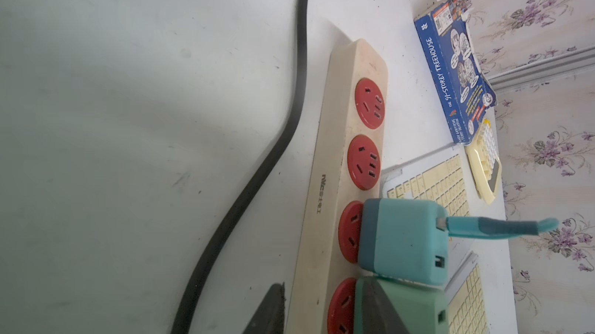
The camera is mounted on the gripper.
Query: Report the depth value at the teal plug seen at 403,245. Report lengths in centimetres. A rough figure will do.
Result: 14 centimetres
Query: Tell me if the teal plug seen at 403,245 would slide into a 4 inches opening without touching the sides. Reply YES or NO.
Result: YES
